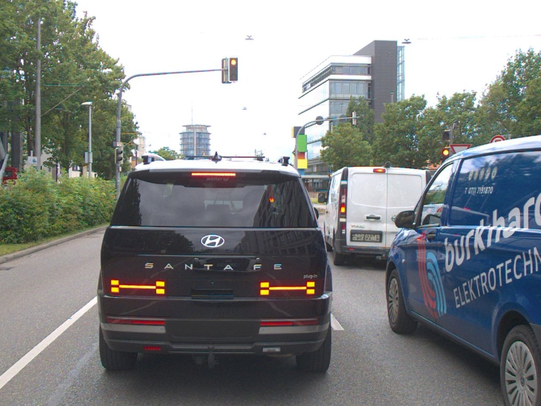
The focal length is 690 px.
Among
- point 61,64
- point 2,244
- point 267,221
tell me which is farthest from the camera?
point 61,64

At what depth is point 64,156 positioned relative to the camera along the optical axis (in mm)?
49057

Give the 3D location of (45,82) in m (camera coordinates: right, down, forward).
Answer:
(-14.30, -7.25, 43.31)

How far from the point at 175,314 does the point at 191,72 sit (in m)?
24.1

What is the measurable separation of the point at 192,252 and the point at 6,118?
128 ft

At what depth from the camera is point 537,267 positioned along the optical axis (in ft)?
14.5

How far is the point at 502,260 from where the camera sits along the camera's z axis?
490 cm

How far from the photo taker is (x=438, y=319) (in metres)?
6.58

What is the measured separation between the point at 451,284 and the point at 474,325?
0.57 metres

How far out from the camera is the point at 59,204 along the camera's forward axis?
2040cm

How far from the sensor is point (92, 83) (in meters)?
45.6

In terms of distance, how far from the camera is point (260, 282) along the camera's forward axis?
488 centimetres

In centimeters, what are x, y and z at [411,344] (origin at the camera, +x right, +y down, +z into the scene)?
(141, 134, 702)

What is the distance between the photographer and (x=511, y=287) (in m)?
4.73

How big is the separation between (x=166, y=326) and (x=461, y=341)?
2.73 m

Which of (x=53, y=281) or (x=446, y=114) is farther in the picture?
(x=446, y=114)

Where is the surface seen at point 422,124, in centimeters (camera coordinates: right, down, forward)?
(1408, -700, 6508)

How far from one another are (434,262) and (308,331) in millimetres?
2026

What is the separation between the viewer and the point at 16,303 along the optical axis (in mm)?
9381

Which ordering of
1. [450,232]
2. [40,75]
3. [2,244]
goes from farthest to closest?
[40,75]
[2,244]
[450,232]

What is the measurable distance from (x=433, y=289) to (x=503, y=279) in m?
1.56

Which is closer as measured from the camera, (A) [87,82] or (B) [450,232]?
(B) [450,232]

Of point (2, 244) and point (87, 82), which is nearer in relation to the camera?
point (2, 244)
